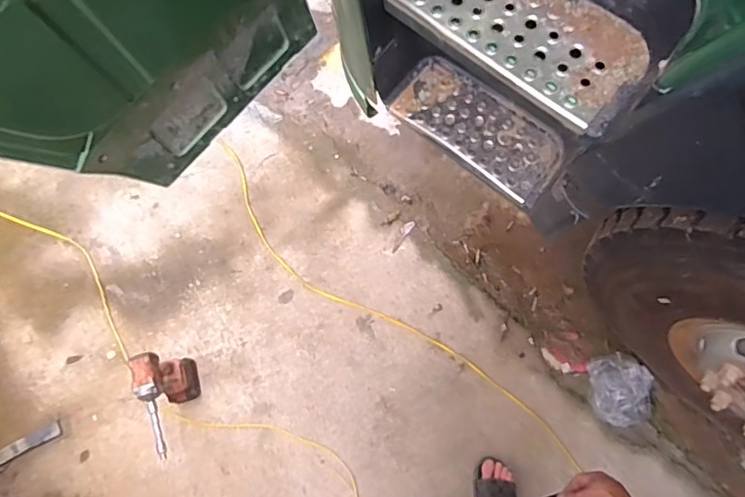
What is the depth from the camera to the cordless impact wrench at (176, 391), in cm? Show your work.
Opposite edges: (144, 352), (164, 459)
True size across the view ≈ 28.9 cm
Size in the image = √((164 - 144)² + (459 - 352)²) = 109 px
Focal length ≈ 540 px
Distance = focal length · true size / size in the image = 540 · 28.9 / 109 = 143.2 cm
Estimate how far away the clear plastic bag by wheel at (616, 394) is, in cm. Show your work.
Opposite edges: (620, 352), (620, 427)
True size across the view ≈ 23.0 cm
Size in the image = 427 - 352 = 75 px
Distance = focal length · true size / size in the image = 540 · 23.0 / 75 = 165.6 cm
